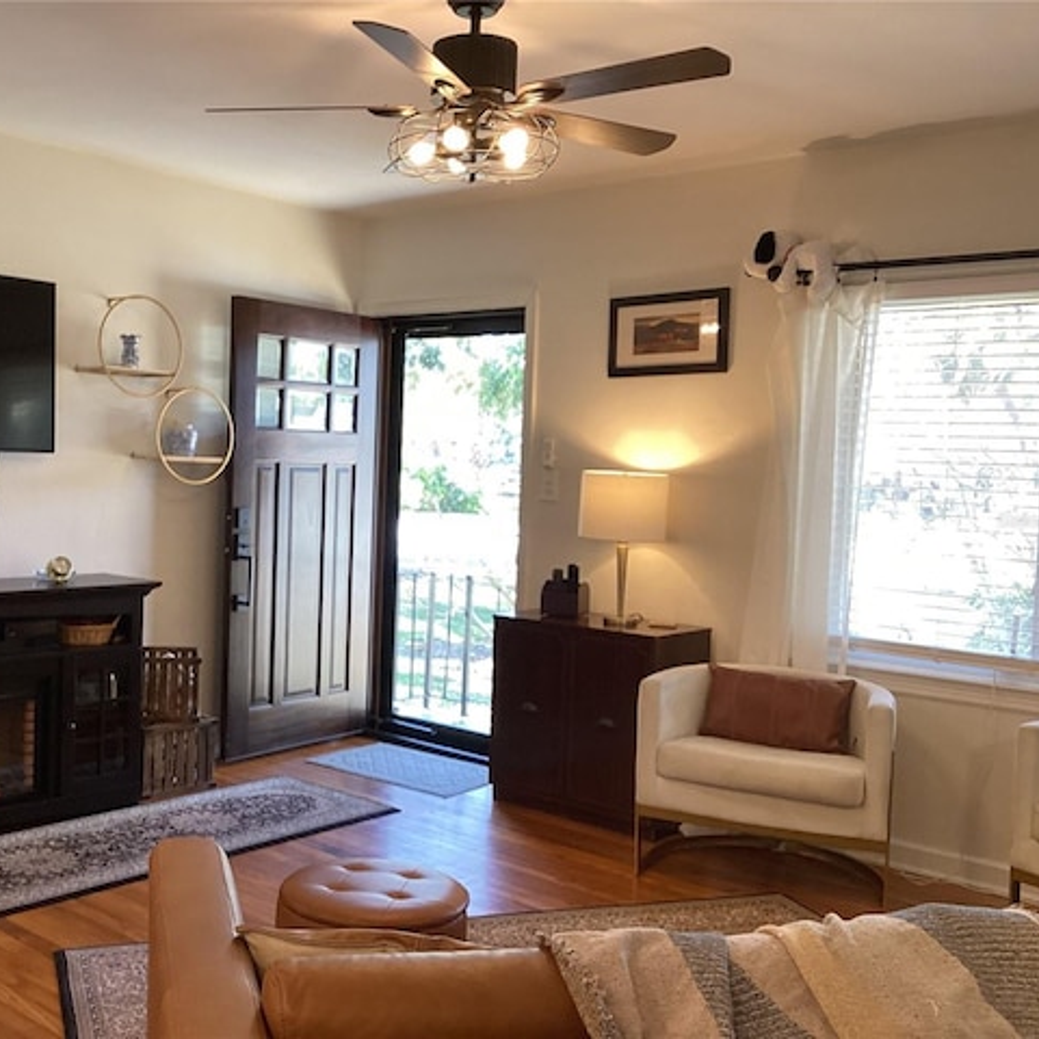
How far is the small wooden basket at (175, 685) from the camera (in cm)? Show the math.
Edge pixels: (171, 646), (171, 723)
True span ≈ 32.1 cm
Apparent span = 723 - 646 = 77 px
Focal length ≈ 1180 px
Distance = focal length · true span / apparent span = 1180 · 32.1 / 77 = 491.9 cm
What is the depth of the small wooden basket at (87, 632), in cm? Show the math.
Edge pixels: (61, 635), (115, 632)
True span ≈ 20.3 cm
Apparent span = √((115 - 61)² + (635 - 632)²) = 54 px
Distance = focal length · true span / apparent span = 1180 · 20.3 / 54 = 443.6 cm
